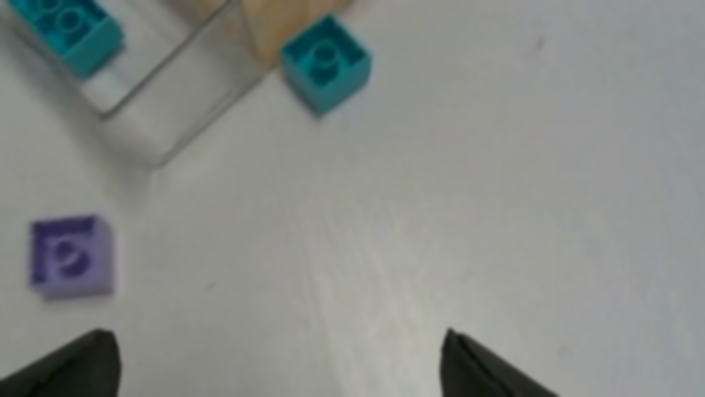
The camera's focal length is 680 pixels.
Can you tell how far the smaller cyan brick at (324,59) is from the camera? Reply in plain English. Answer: Somewhere near 32.6 centimeters.
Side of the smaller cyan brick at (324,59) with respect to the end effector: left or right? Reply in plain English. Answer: From what I can see, right.
